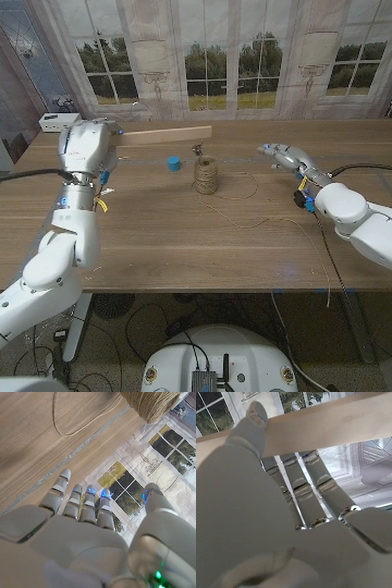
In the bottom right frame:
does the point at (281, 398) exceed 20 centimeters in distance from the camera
yep
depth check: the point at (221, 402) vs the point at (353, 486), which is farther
The point at (353, 486).
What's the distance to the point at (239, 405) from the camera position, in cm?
Maybe 50.6 centimeters.
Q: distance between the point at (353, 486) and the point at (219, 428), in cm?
That's roughly 64.9 centimeters.
